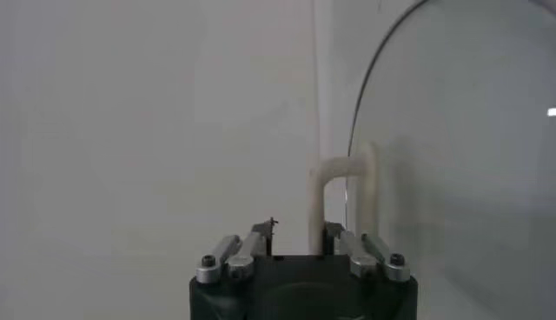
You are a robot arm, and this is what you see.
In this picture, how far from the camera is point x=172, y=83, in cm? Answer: 50 centimetres.
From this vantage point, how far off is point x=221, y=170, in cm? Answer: 52 centimetres.
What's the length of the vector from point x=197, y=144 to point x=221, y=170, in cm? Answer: 6 centimetres.
